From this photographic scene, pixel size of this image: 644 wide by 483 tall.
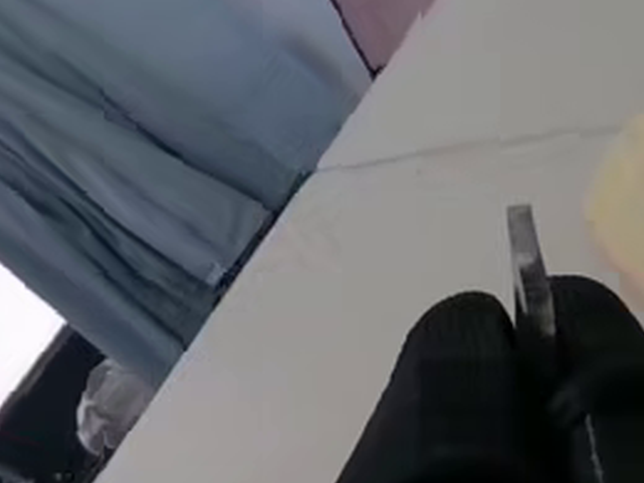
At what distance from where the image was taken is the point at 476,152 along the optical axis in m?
0.506

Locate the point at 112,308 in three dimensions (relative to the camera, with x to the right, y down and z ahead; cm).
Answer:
(-31.2, 10.1, 150.7)

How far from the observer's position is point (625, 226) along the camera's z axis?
32.7cm

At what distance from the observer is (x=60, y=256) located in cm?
147.3

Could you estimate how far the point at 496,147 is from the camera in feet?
1.613

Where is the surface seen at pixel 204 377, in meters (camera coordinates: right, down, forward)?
(-0.075, 0.089, 0.646)

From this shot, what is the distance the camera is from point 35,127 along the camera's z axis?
1.456 m

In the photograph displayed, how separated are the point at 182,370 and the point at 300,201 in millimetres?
147

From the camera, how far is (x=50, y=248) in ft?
4.822

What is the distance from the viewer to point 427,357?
0.080 m

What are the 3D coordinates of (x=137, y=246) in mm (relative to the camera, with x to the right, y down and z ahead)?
(-276, 8, 1510)

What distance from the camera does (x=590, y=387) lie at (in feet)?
0.229

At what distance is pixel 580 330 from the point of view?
7.9 centimetres

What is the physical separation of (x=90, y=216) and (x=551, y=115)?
1.134 metres
